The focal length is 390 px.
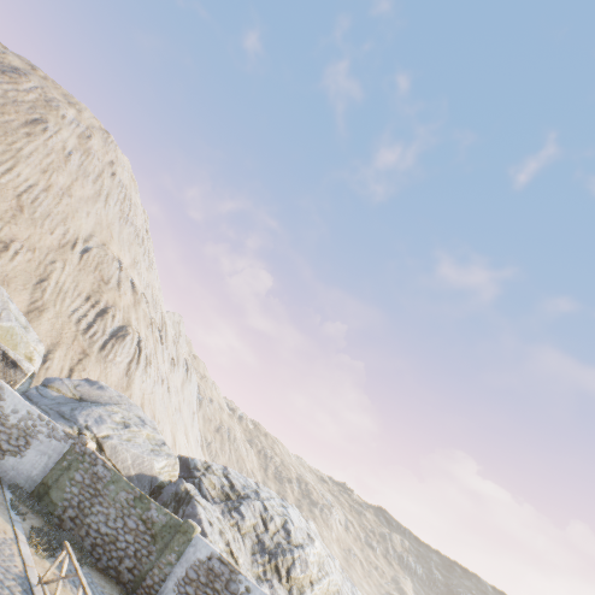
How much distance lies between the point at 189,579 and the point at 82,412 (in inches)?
407

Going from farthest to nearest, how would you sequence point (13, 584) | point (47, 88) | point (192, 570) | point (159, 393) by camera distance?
point (47, 88)
point (159, 393)
point (192, 570)
point (13, 584)

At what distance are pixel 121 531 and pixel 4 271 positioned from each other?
3487cm

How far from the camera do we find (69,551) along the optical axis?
10.2 metres

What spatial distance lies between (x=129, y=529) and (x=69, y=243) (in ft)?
154

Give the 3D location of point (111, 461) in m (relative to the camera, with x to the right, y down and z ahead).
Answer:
(-9.27, 8.18, 17.93)

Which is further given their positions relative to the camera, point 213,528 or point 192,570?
point 213,528

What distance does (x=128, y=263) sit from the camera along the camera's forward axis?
69165 mm

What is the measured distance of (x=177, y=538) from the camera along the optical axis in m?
14.3

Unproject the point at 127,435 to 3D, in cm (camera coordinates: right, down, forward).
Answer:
(-929, 751, 1975)

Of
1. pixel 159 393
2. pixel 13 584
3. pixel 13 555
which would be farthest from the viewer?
pixel 159 393

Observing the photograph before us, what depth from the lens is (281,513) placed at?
25.5 m

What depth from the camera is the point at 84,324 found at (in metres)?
43.5

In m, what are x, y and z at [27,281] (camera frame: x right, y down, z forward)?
(-29.49, -1.66, 39.90)

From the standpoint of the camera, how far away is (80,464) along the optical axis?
52.2 feet

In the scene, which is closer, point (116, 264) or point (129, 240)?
point (116, 264)

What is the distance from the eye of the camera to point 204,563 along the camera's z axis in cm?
1404

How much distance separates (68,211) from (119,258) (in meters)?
11.4

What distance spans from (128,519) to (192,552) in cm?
301

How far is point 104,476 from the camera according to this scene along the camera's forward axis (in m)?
15.7

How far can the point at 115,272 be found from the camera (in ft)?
190

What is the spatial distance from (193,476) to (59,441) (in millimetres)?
8961

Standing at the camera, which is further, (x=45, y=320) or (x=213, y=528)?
(x=45, y=320)
